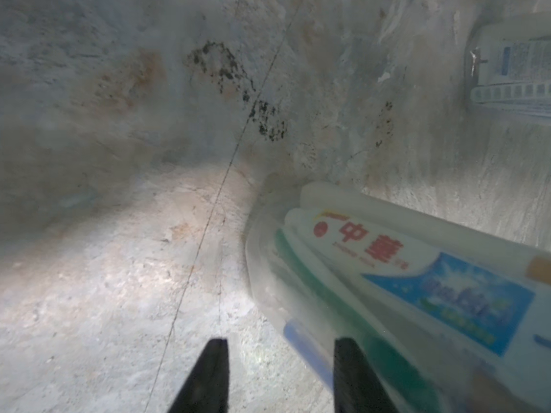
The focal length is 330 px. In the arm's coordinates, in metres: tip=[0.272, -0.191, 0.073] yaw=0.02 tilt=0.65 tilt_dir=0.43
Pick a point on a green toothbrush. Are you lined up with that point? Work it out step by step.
Green toothbrush: pixel (299, 266)
Going straight down, the gripper lands at: (194, 254)
Error right in the picture: about 0.028 m
Error up in the picture: about 0.003 m
Picture right, in the arm's axes = (cos(yaw), sin(yaw)) = (cos(0.02), sin(0.02)) = (1.000, 0.020)
Picture up, in the arm's axes = (-sin(yaw), cos(yaw)) = (-0.020, 1.000)
Move = error right * picture right + error up * picture up = 0.028 * (1.000, 0.020) + 0.003 * (-0.020, 1.000) = (0.028, 0.004) m
New position = tip + move = (0.272, -0.191) + (0.028, 0.004) = (0.300, -0.187) m
Length of the move = sqrt(0.028^2 + 0.004^2) = 0.028 m
Lined up (within 0.02 m)? 0.028 >= 0.02, so no
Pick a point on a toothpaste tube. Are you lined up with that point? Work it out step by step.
Toothpaste tube: pixel (426, 286)
Going straight down, the gripper lands at: (194, 254)
Error right in the picture: about 0.042 m
Error up in the picture: about 0.013 m, after correcting for the viewing angle (in raw pixels, the point is below the landing spot)
Picture right, in the arm's axes = (cos(yaw), sin(yaw)) = (cos(0.02), sin(0.02)) = (1.000, 0.020)
Picture up, in the arm's axes = (-sin(yaw), cos(yaw)) = (-0.020, 1.000)
Move = error right * picture right + error up * picture up = 0.042 * (1.000, 0.020) + 0.013 * (-0.020, 1.000) = (0.042, 0.014) m
New position = tip + move = (0.272, -0.191) + (0.042, 0.014) = (0.314, -0.177) m
Length of the move = sqrt(0.042^2 + 0.014^2) = 0.044 m
Lined up (within 0.02 m)? 0.044 >= 0.02, so no
